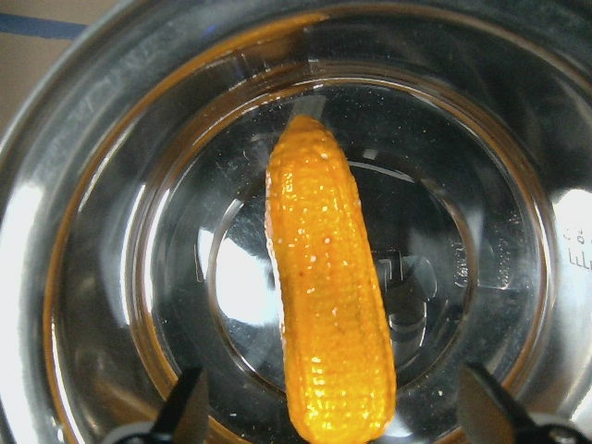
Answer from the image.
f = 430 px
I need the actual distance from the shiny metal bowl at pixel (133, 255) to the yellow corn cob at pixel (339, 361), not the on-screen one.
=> ~10 cm
